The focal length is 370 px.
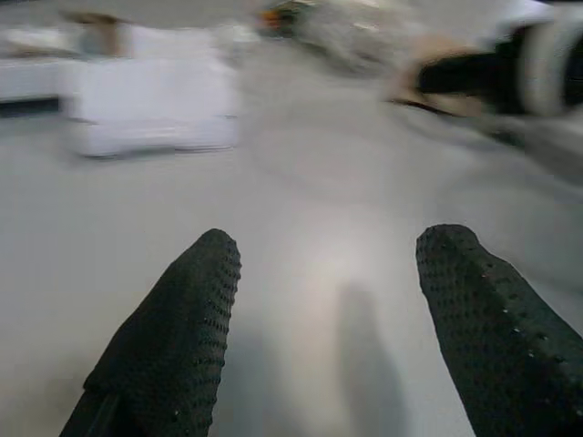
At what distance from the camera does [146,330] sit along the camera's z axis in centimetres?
6.3

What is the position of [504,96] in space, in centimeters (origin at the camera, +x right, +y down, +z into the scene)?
(13.6, -8.0, 23.7)

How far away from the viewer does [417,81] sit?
0.942 ft

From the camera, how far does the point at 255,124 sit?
252 mm

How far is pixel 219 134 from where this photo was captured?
9.08 inches

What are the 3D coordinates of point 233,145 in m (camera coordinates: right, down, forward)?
(-0.036, -0.047, 0.232)

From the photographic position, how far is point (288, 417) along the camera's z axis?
116 mm

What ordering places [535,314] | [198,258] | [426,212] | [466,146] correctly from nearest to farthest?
[535,314], [198,258], [426,212], [466,146]

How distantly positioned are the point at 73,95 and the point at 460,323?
0.748 feet

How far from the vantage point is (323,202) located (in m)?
0.193

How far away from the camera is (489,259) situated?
2.92 inches

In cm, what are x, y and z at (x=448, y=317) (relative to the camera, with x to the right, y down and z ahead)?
(3.5, 2.1, 8.3)

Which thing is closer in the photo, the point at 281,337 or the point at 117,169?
the point at 281,337

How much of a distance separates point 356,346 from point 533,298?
7.9 cm

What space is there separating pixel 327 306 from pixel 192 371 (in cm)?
8.6

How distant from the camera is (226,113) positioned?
0.229 meters

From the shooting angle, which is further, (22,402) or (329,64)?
(329,64)

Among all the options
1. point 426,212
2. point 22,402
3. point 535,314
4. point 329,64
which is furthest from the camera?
point 329,64

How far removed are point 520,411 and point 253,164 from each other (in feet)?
0.589

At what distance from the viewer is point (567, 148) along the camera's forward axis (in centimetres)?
23.4

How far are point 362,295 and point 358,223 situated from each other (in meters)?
0.043

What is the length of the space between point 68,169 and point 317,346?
6.67 inches
